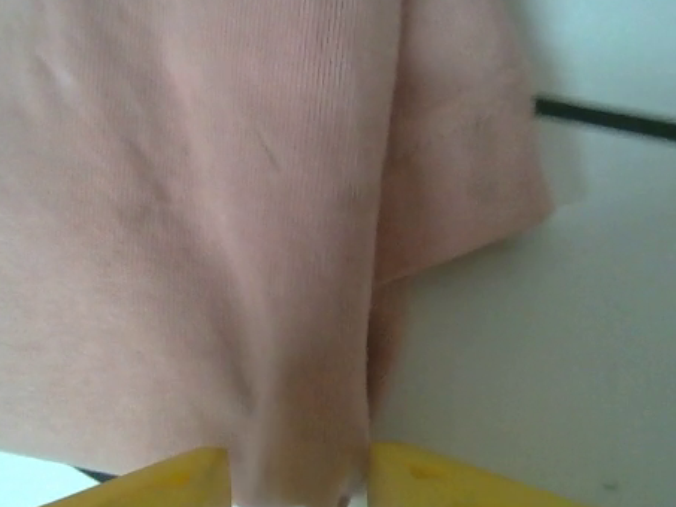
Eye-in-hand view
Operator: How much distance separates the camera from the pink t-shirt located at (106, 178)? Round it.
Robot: 5 inches
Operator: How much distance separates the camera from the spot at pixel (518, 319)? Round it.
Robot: 4 inches
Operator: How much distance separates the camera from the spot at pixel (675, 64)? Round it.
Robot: 4 inches
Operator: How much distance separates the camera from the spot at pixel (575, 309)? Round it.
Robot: 4 inches
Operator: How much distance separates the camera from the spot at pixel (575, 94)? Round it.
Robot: 4 inches
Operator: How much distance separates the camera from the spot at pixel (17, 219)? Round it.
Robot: 5 inches
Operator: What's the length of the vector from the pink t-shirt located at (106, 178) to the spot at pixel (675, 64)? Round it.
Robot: 4 inches
